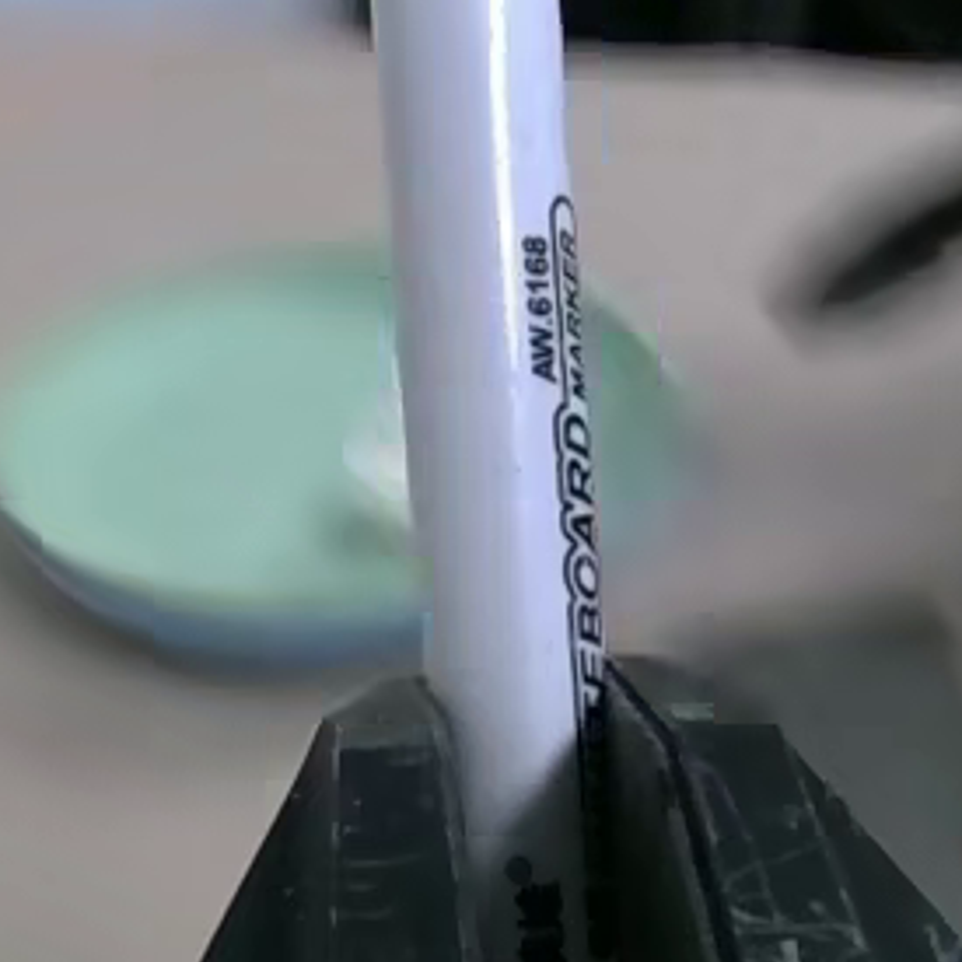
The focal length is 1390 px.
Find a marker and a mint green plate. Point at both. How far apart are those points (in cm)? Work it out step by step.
Marker: pixel (467, 29), depth ≈ 10.1 cm
Mint green plate: pixel (162, 449), depth ≈ 41.1 cm
Offset across the image ≈ 7.0 cm
Depth offset = 41.1 - 10.1 = 31.0 cm
Distance = √(offset across the image² + depth offset²) = √(7.0² + 31.0²) = 31.8 cm
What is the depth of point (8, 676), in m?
0.349
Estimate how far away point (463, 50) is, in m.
0.101
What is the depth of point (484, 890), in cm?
9.4
